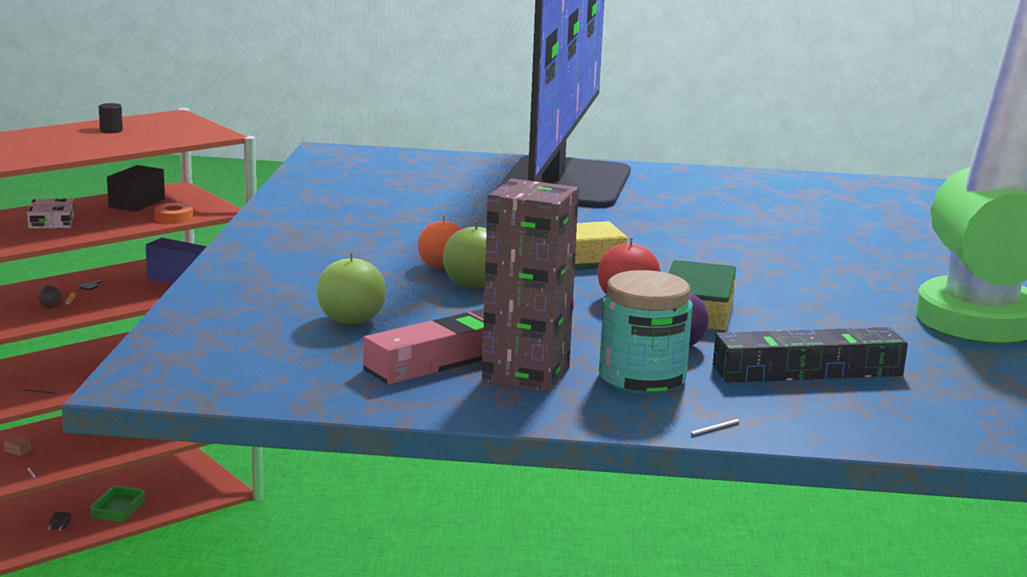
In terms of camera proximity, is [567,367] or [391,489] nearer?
[567,367]

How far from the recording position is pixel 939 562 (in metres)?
2.748

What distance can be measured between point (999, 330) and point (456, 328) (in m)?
0.596

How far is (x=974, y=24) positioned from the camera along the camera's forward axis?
187.94 inches

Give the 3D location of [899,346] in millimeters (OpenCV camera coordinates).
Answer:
(395, 59, 1543)

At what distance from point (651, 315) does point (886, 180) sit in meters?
0.947

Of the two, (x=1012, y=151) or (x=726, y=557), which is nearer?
(x=1012, y=151)

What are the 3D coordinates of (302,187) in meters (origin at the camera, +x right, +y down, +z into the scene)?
(-0.297, -0.143, 2.131)

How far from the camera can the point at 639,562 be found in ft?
8.890

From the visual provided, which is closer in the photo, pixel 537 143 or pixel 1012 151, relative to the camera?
pixel 1012 151

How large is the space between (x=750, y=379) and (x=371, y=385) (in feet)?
1.252

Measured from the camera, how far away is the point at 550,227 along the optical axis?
142.6cm

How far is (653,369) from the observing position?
57.95 inches

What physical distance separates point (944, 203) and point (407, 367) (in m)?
0.641

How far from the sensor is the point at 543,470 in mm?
3045

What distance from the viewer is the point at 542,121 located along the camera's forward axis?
1.924 m

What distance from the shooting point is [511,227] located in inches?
56.68
